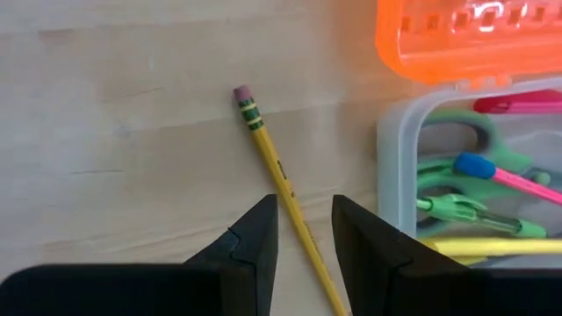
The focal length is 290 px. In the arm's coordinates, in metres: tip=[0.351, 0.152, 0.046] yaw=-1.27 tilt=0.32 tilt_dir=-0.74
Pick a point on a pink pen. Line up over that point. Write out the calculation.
Pink pen: at (472, 165)
Where the gripper would land: (281, 183)
Error right in the image ≈ 0.098 m
Error up in the image ≈ 0.009 m
Image right, in the arm's axes = (cos(yaw), sin(yaw)) = (cos(-1.27), sin(-1.27)) = (0.296, -0.955)
Image up, in the arm's axes = (-sin(yaw), cos(yaw)) = (0.955, 0.296)
Move = error right × image right + error up × image up = 0.098 × (0.296, -0.955) + 0.009 × (0.955, 0.296) = (0.038, -0.091) m
New position = tip + move = (0.351, 0.152) + (0.038, -0.091) = (0.389, 0.061) m
Length of the move = √(0.038² + (-0.091)²) = 0.099 m
Lined up already (within 0.02 m)? 0.099 ≥ 0.02, so no
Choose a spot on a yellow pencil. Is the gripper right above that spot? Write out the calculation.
Yellow pencil: at (250, 113)
Where the gripper would land: (281, 183)
Error right in the image ≈ -0.016 m
Error up in the image ≈ 0.036 m
Image right, in the arm's axes = (cos(yaw), sin(yaw)) = (cos(-1.27), sin(-1.27)) = (0.296, -0.955)
Image up, in the arm's axes = (-sin(yaw), cos(yaw)) = (0.955, 0.296)
Move = error right × image right + error up × image up = -0.016 × (0.296, -0.955) + 0.036 × (0.955, 0.296) = (0.030, 0.026) m
New position = tip + move = (0.351, 0.152) + (0.030, 0.026) = (0.381, 0.178) m
Length of the move = √(0.030² + 0.026²) = 0.040 m
Lined up (within 0.02 m)? 0.040 ≥ 0.02, so no
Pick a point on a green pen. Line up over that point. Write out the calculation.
Green pen: at (453, 207)
Where the gripper would land: (281, 183)
Error right in the image ≈ 0.092 m
Error up in the image ≈ -0.015 m
Image right, in the arm's axes = (cos(yaw), sin(yaw)) = (cos(-1.27), sin(-1.27)) = (0.296, -0.955)
Image up, in the arm's axes = (-sin(yaw), cos(yaw)) = (0.955, 0.296)
Move = error right × image right + error up × image up = 0.092 × (0.296, -0.955) + (-0.015) × (0.955, 0.296) = (0.013, -0.092) m
New position = tip + move = (0.351, 0.152) + (0.013, -0.092) = (0.364, 0.060) m
Length of the move = √(0.013² + (-0.092)²) = 0.093 m
Lined up already (within 0.02 m)? 0.093 ≥ 0.02, so no
